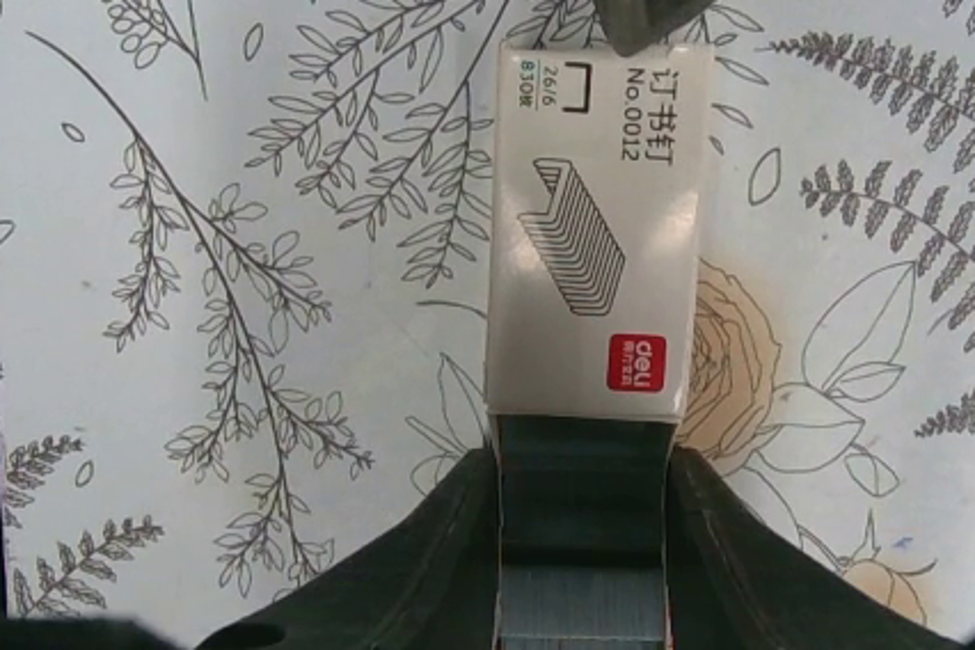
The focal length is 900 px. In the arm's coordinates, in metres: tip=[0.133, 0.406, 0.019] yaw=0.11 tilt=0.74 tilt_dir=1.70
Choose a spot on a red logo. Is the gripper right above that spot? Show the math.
Red logo: pixel (635, 355)
Going straight down, the gripper lands at: (585, 468)
Offset right in the image ≈ 0.007 m
Offset up in the image ≈ 0.020 m
Image right, in the arm's axes = (cos(yaw), sin(yaw)) = (cos(0.11), sin(0.11)) = (0.994, 0.110)
Image up, in the arm's axes = (-sin(yaw), cos(yaw)) = (-0.110, 0.994)
Move = offset right × image right + offset up × image up = 0.007 × (0.994, 0.110) + 0.020 × (-0.110, 0.994) = (0.005, 0.021) m
Goal = tip + move = (0.133, 0.406) + (0.005, 0.021) = (0.138, 0.427) m
Distance to move = √(0.005² + 0.021²) = 0.022 m
Lined up (within 0.02 m)? 0.022 ≥ 0.02, so no
